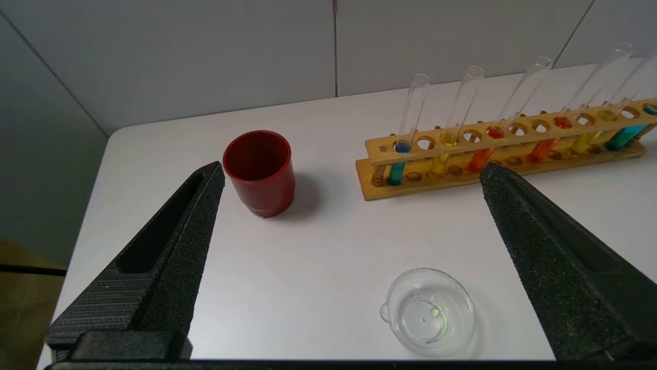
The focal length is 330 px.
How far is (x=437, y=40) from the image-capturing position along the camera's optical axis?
20.58 inches

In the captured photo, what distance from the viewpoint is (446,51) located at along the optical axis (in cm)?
54.3

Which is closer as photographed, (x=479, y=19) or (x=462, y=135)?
(x=462, y=135)

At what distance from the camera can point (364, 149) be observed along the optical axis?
509 mm

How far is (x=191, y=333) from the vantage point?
366 mm

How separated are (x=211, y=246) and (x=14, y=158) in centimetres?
46.6

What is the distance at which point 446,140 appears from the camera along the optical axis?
1.294 ft

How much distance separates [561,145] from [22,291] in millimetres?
1733

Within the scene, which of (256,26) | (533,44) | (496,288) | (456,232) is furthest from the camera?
(533,44)

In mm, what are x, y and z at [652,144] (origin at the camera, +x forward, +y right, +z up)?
(492, 490, 57)

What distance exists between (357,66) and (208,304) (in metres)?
0.41

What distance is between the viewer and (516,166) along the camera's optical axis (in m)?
0.46

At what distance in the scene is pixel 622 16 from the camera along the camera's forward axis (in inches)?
21.23

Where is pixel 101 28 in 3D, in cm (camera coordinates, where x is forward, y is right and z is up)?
(42.7, -29.1, 20.1)

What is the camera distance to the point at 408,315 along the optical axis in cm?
36.8

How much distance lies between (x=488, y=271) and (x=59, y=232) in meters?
0.97

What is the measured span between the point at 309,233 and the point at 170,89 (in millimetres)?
323

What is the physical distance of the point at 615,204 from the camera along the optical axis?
438mm

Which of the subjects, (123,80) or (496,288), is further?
(123,80)

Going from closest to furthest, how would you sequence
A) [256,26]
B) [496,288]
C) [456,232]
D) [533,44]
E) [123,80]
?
[496,288] < [456,232] < [256,26] < [123,80] < [533,44]

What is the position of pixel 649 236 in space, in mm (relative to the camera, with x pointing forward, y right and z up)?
(410, 405, -67)

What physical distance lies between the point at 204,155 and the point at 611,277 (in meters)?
0.51

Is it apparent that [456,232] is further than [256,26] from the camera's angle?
No
